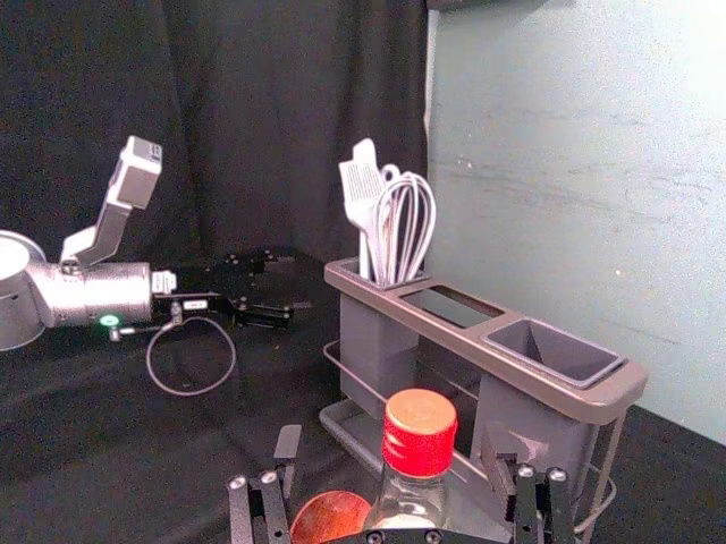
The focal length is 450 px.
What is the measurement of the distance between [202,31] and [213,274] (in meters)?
0.522

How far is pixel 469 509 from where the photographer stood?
0.331 metres

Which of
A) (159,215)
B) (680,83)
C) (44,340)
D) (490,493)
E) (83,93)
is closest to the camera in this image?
(490,493)

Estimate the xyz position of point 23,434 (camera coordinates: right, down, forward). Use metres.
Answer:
(-0.320, 0.152, 0.417)

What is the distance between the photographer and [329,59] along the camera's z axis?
0.856 m

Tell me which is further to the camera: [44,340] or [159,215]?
[159,215]

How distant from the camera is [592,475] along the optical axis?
0.382 m

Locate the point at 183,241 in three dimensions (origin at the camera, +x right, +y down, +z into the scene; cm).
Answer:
(-34.0, -5.9, 84.4)

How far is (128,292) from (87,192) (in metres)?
0.453

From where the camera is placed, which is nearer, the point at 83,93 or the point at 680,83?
the point at 680,83

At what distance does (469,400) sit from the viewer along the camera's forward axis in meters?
0.471

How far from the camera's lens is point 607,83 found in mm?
686

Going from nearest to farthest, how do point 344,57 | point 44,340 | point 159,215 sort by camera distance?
point 44,340
point 159,215
point 344,57

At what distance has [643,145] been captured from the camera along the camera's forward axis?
2.198 ft

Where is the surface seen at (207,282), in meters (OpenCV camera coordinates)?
(-0.154, 0.010, 0.441)

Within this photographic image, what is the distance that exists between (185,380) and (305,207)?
0.540 metres

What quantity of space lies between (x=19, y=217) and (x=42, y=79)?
8.42 inches

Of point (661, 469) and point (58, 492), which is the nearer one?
point (58, 492)

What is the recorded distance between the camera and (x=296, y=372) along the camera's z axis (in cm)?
50.4

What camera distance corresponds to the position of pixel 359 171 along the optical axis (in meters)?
0.345

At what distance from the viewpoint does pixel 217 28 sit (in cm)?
75.9

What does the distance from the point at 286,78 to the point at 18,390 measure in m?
0.653

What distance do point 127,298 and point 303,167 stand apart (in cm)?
58.5
